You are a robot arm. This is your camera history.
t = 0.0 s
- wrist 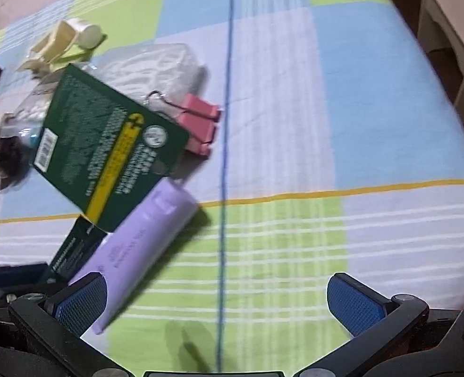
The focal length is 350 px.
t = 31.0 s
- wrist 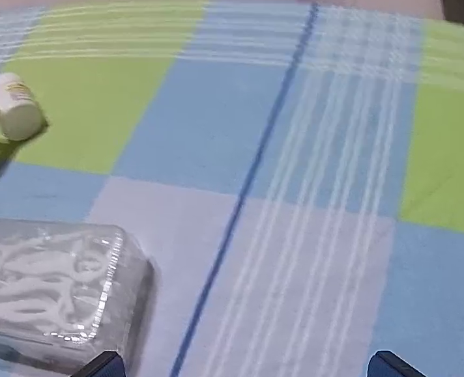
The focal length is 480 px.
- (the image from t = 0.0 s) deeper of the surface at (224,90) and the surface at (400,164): the surface at (224,90)
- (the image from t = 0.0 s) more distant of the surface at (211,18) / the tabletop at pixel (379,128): the surface at (211,18)
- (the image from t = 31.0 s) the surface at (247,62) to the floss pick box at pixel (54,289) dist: 176 mm
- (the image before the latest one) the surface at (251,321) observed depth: 190 mm
